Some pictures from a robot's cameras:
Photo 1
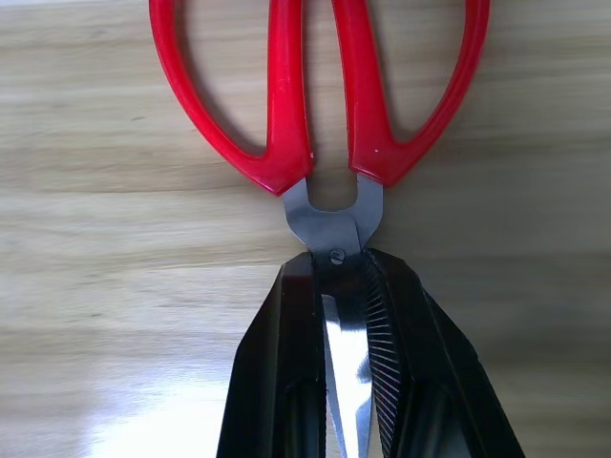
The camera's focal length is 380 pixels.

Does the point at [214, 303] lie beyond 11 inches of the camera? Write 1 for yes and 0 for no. 0
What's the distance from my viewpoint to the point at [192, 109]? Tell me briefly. 4.1 inches, roughly.
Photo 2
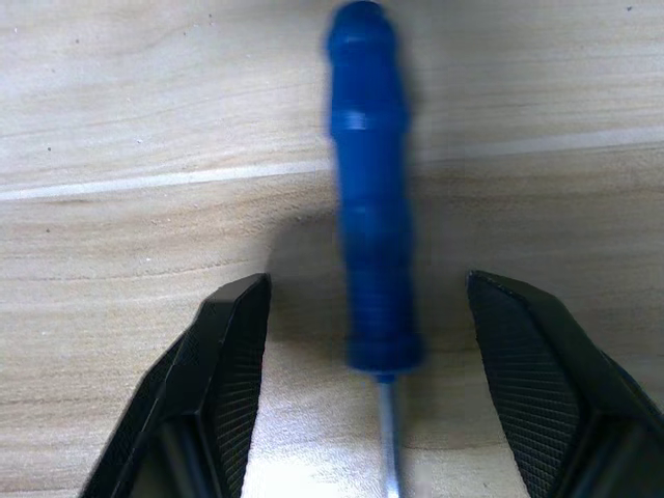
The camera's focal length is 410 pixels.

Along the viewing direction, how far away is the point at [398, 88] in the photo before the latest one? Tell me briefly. Somewhere near 4.2 inches.
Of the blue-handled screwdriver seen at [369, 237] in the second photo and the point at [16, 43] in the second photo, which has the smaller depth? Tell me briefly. The closer one is the blue-handled screwdriver seen at [369, 237] in the second photo.
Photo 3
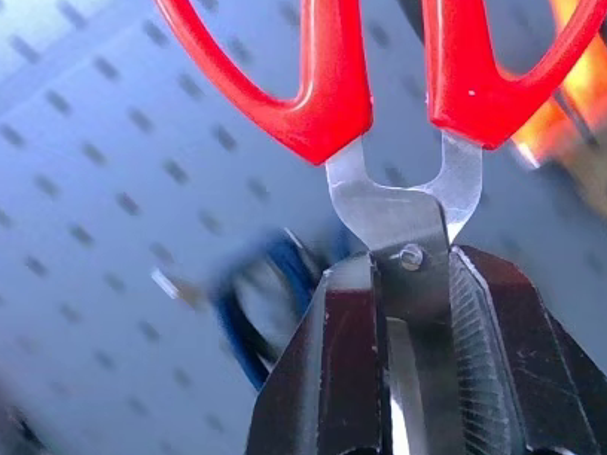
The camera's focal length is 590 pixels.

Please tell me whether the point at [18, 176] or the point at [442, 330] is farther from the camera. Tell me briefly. The farther one is the point at [18, 176].
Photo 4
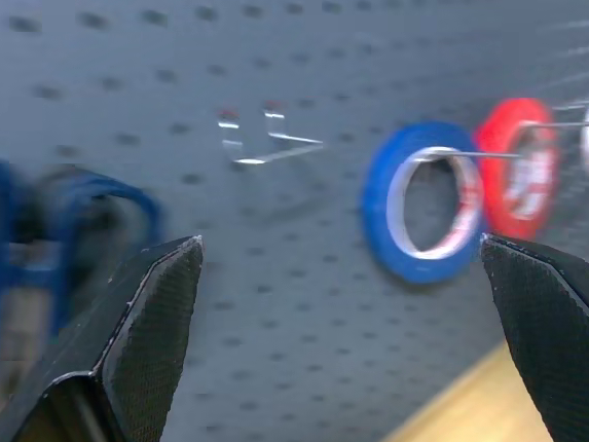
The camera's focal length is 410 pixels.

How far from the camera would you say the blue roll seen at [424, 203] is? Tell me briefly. I'd say 11.2 inches.
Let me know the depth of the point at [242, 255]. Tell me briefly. It's about 8.7 inches away.
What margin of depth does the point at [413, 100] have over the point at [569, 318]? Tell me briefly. Roughly 7.6 inches farther from the camera.
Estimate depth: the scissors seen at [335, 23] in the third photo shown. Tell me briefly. It's about 3.6 inches away.
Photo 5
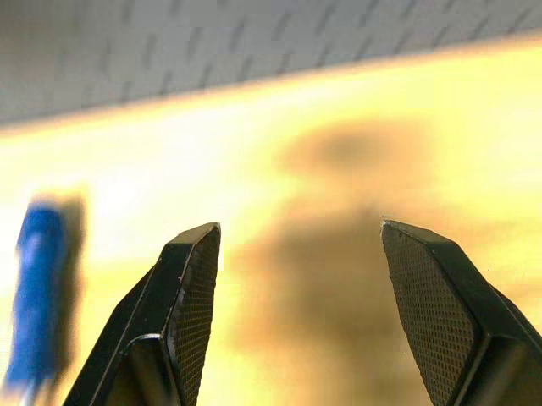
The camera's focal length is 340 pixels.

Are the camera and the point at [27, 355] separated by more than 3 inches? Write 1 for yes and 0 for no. 1
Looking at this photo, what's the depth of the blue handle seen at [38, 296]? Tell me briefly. It's 5.9 inches away.
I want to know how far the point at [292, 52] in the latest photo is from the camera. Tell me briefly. About 8.0 inches.
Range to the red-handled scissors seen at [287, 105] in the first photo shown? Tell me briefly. It's roughly 4.0 inches from the lens.
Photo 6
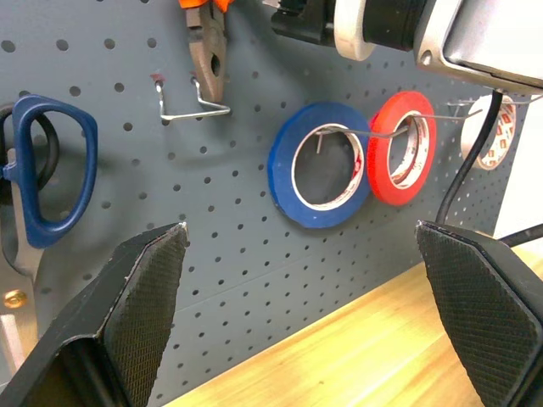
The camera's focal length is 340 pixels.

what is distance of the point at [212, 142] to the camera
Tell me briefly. Roughly 9.7 inches.
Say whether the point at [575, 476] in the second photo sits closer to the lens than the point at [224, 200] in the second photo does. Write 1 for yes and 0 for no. 1
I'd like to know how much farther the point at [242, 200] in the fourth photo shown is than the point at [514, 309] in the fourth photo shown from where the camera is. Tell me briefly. My estimate is 4.8 inches.
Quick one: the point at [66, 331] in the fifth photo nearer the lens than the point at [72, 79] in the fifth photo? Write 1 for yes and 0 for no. 1
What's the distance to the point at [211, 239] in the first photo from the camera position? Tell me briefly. It's 4.2 inches away.
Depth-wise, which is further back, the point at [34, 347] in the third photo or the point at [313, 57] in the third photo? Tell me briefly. The point at [34, 347] in the third photo is further.
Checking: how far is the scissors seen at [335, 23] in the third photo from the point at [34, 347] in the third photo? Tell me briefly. Roughly 8.9 inches.
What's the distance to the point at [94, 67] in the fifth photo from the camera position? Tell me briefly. It's roughly 7.9 inches from the lens.
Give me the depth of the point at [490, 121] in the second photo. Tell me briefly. Its depth is about 4.2 inches.
